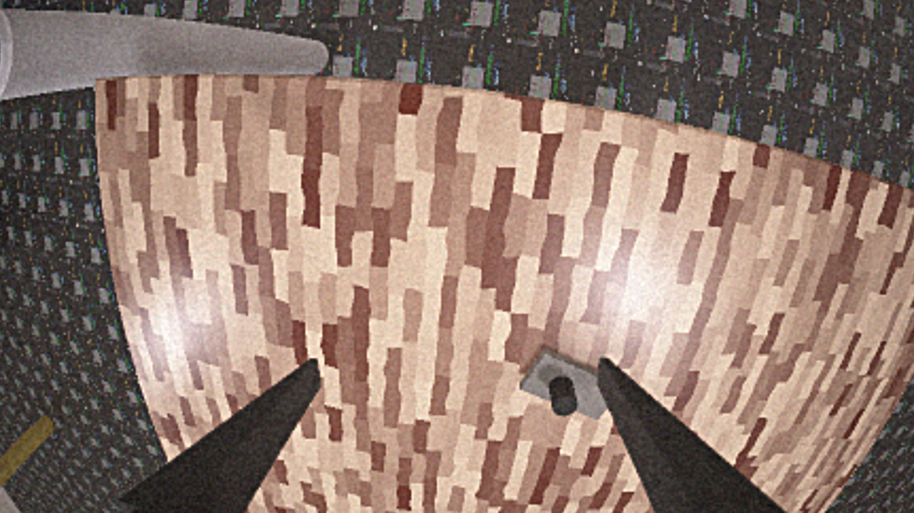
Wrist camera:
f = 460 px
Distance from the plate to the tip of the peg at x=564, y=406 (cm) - 2.4 cm
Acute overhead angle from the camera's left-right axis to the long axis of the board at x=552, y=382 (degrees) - 27 deg
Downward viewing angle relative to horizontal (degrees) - 68 deg
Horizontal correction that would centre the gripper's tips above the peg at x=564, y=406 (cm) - 12.8 cm
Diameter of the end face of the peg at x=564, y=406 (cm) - 1.8 cm
